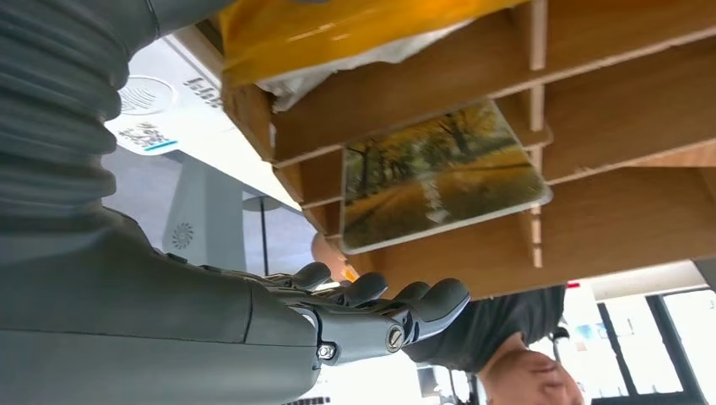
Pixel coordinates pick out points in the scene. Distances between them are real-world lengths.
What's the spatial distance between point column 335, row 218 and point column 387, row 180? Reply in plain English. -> The estimated distance from point column 387, row 180 to point column 335, row 218 is 7.1 cm.
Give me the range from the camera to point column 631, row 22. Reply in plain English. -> Point column 631, row 22 sits 10.7 cm from the camera.
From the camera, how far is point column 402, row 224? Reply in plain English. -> The distance between the lens and point column 402, row 224 is 9.7 cm.
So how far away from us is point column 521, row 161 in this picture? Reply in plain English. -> Point column 521, row 161 is at a depth of 9.7 cm.
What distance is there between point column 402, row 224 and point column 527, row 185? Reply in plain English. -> The distance from point column 402, row 224 to point column 527, row 185 is 3.3 cm.
